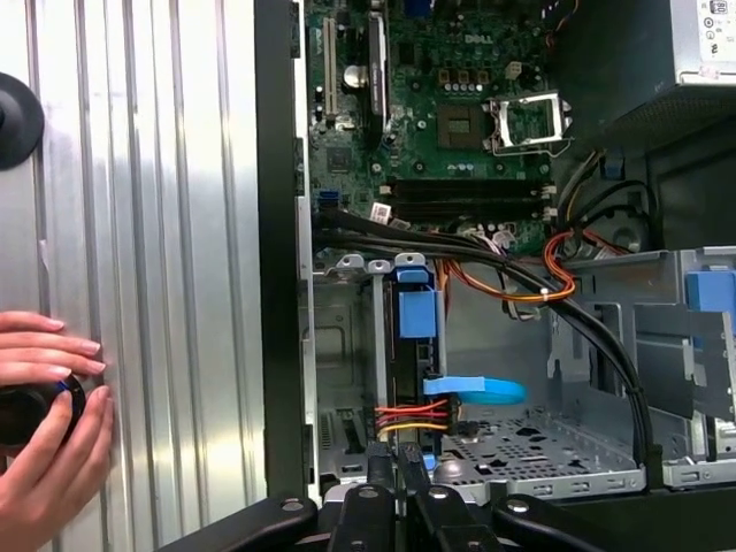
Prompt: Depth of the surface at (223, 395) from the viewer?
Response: 38.7 cm

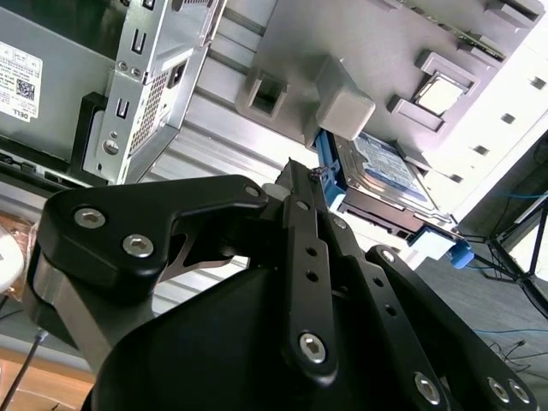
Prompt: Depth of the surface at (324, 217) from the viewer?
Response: 12.6 cm

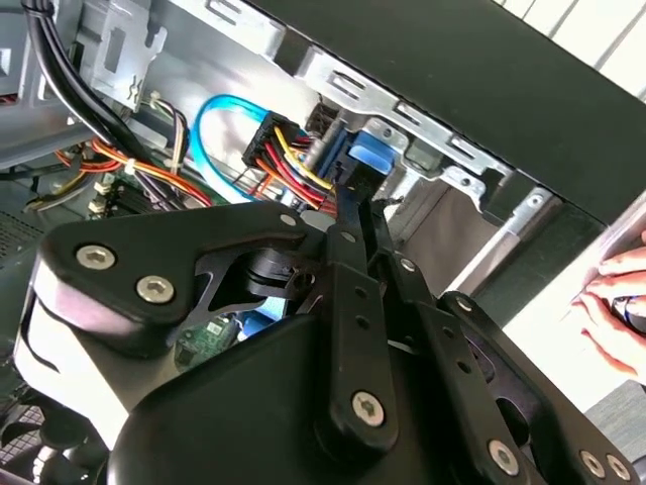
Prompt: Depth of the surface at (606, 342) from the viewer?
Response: 32.5 cm

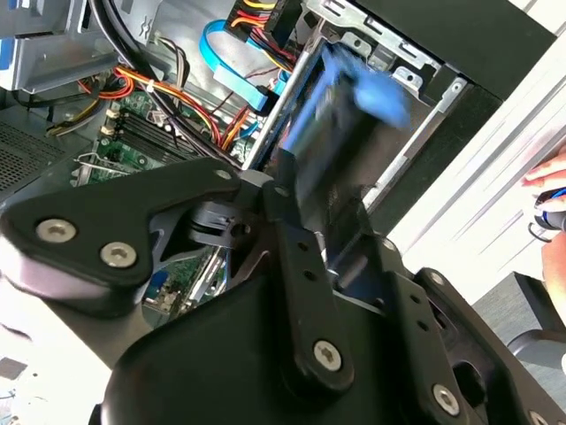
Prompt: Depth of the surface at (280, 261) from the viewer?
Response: 8.4 cm

